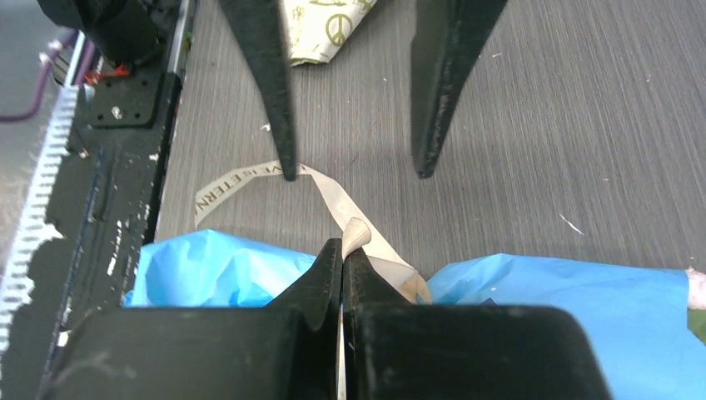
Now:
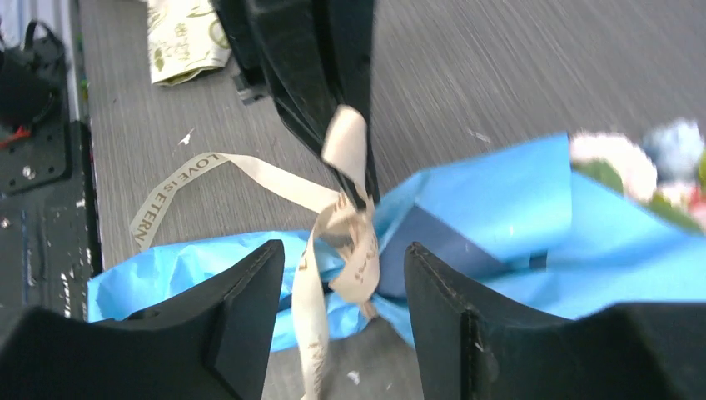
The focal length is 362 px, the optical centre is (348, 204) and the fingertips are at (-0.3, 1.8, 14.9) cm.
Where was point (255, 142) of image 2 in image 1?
[335, 152]
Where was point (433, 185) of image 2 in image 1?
[514, 277]
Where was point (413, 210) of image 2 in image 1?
[487, 302]
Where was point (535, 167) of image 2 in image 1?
[646, 309]
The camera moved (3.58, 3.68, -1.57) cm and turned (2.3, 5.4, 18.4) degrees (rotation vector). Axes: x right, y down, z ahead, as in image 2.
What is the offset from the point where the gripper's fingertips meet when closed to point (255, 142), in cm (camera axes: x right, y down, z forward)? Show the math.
Same point in image 1: (335, 152)
Lens distortion: small
Corrected for the turn = (335, 152) rotated by (-2.3, -5.4, -18.4) degrees = (288, 178)
Disparity in y = 178 - 142 = 36 px
Pixels from centre = 178 - 204 = -26 px
Depth = (focal length * move down - pixels from centre * move ahead) / disparity = (362 * 3.68 - (-26) * (-1.57)) / 36 = (1332.16 - 40.82) / 36 = 1291.34 / 36 = 35.9 cm
Right of the camera = (x - centre x) * depth / focal length = (255 - 348) * 35.9 / 362 = -9.2 cm
Down from the camera = (y - centre y) * depth / focal length = (142 - 204) * 35.9 / 362 = -6.1 cm
Offset = (right, down, depth) - fingertips = (-9.2, -6.1, 35.9) - (-0.3, 1.8, 14.9) = (-8.9, -7.9, 21.0) cm
Is that point where the fingertips would close? no
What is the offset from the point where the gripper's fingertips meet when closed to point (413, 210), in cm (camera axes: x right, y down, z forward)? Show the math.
Same point in image 1: (487, 302)
Lens distortion: small
Corrected for the turn = (487, 302) rotated by (-2.3, -5.4, -18.4) degrees = (476, 271)
Disparity in x = 476 - 413 = 63 px
Pixels from centre = 476 - 348 = 128 px
Depth = (focal length * move right - pixels from centre * move ahead) / disparity = (362 * 3.58 - 128 * (-1.57)) / 63 = (1295.96 - (-200.96)) / 63 = 1496.92 / 63 = 23.8 cm
Right of the camera = (x - centre x) * depth / focal length = (413 - 348) * 23.8 / 362 = 4.3 cm
Down from the camera = (y - centre y) * depth / focal length = (210 - 204) * 23.8 / 362 = 0.4 cm
Offset = (right, down, depth) - fingertips = (4.3, 0.4, 23.8) - (-0.3, 1.8, 14.9) = (4.6, -1.4, 8.9) cm
Is that point where the fingertips would close? no
